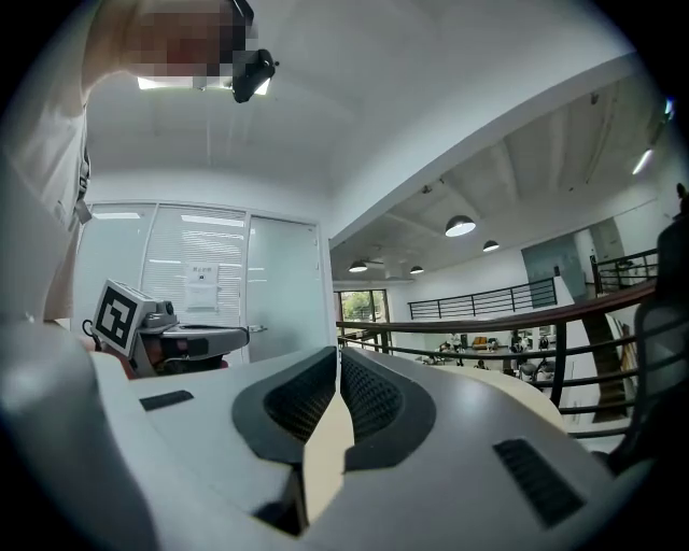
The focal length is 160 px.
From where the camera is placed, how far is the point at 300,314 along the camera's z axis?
6.243ft

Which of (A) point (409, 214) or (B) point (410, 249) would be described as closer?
(A) point (409, 214)

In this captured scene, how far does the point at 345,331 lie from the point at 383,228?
12.878ft

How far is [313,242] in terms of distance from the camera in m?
2.191

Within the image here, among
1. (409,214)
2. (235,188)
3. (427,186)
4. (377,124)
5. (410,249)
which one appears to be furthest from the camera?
(410,249)

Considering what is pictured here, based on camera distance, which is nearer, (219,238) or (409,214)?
(219,238)

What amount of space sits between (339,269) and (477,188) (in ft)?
15.933

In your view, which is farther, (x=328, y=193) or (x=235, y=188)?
(x=328, y=193)

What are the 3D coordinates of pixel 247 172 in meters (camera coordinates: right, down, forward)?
(-1.305, -1.340, 1.826)

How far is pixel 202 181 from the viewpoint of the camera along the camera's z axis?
1486 mm

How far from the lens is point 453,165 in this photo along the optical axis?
1019mm

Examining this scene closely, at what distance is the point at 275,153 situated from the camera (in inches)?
81.84

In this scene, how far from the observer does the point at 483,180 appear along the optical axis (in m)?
3.017

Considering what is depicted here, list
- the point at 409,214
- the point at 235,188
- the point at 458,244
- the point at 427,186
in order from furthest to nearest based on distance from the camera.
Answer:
the point at 458,244 > the point at 409,214 > the point at 427,186 > the point at 235,188

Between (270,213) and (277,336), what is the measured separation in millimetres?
1491

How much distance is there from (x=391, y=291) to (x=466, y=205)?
484.5 centimetres

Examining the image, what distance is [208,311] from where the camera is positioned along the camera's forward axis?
1332 millimetres

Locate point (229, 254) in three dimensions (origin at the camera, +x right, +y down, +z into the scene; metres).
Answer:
(-1.236, -0.181, 1.563)

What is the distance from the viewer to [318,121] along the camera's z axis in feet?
5.833

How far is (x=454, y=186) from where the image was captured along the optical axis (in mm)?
3327

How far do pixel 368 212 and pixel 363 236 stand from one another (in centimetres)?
376.7

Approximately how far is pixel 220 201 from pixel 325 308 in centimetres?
186.1

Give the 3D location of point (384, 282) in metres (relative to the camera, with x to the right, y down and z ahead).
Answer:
(1.931, 0.529, 7.345)
